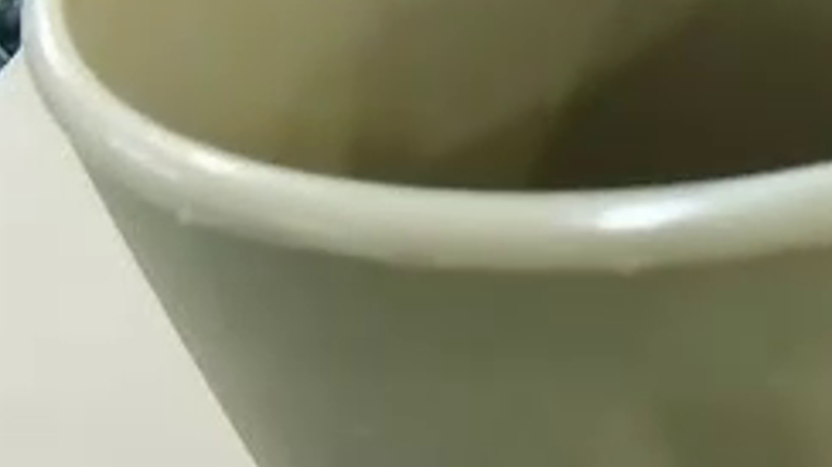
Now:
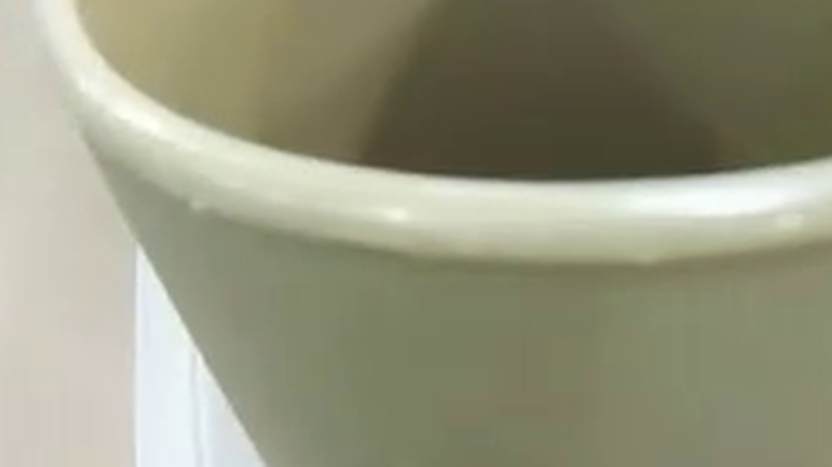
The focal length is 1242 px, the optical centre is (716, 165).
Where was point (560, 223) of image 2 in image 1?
moved
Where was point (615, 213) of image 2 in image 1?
moved
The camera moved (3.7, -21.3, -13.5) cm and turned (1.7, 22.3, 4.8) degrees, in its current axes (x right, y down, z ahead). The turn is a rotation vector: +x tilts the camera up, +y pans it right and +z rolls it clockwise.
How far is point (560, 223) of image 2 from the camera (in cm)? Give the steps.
Match in image 1: it moved, so can't triangulate
Depth ~ 6.0 cm
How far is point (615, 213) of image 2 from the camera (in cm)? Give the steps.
Match in image 1: it moved, so can't triangulate
Depth ~ 6.0 cm
